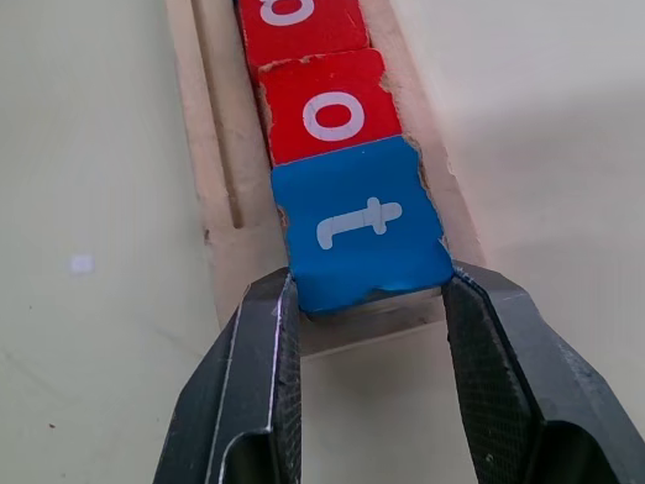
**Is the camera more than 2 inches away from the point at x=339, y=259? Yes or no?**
yes

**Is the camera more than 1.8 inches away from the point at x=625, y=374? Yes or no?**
yes

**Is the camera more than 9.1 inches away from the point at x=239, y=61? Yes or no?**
no

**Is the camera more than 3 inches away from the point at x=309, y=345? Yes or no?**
yes

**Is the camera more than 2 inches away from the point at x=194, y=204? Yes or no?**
yes

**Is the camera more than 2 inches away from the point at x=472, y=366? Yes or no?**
yes

